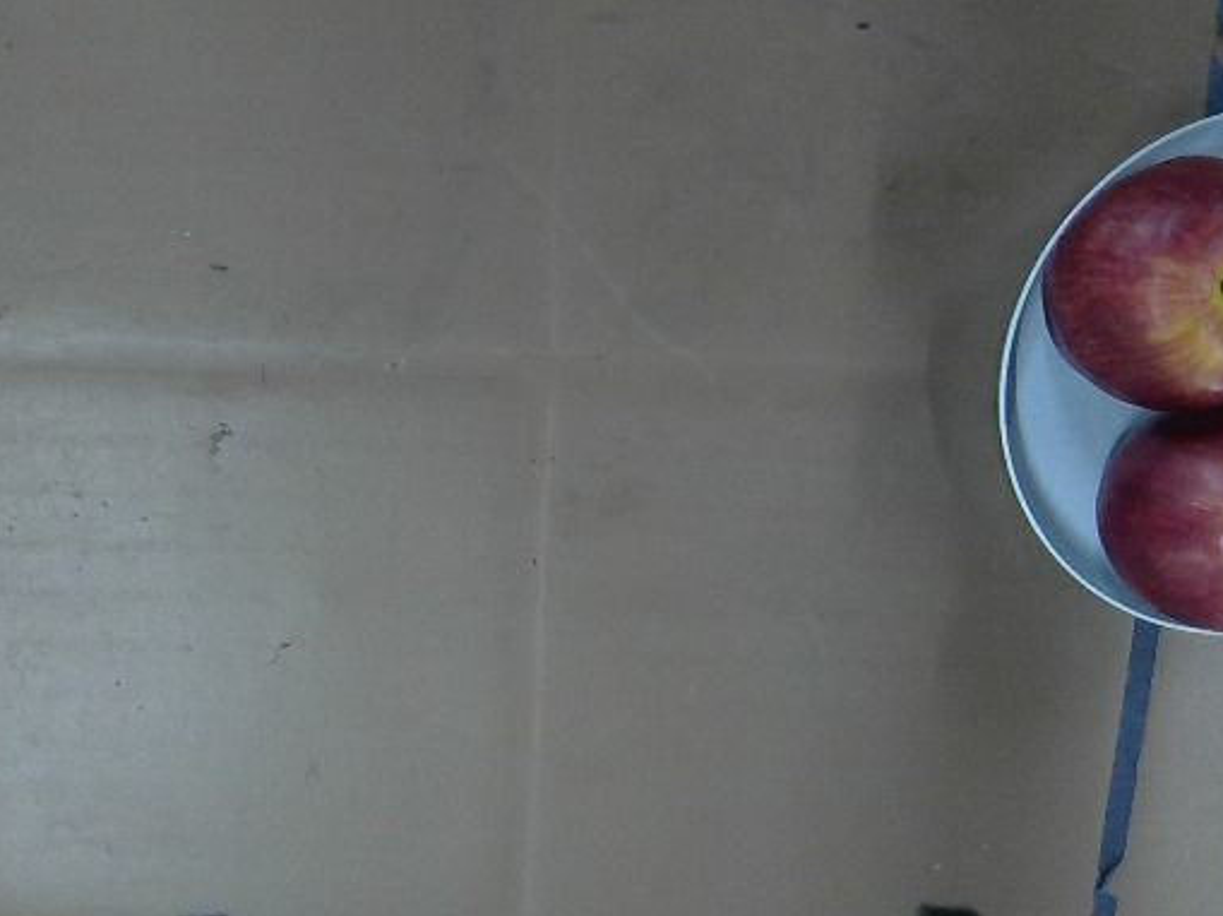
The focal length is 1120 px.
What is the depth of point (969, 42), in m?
0.38
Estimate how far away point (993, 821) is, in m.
0.43
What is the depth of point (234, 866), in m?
0.44
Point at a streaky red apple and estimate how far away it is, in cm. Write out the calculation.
Position in the image: (1147, 270)
Opposite edges: (1144, 169), (1144, 405)
Size in the image = 405 - 169 = 236 px
Physical size: about 7.2 cm
Depth = focal length * physical size / size in the image = 1120 * 7.2 / 236 = 34.2 cm
